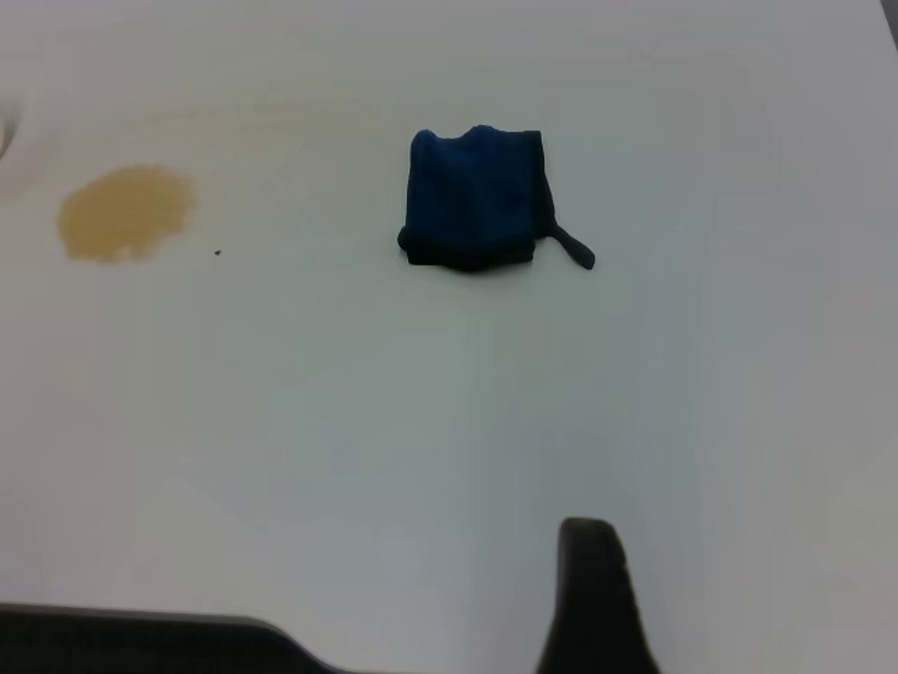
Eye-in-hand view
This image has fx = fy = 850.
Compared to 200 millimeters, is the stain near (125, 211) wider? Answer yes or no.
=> No.
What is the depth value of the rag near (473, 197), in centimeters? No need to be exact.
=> About 58 centimeters.
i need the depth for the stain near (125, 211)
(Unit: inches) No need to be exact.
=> About 24 inches.
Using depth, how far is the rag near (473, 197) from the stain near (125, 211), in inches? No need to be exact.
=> About 10 inches.
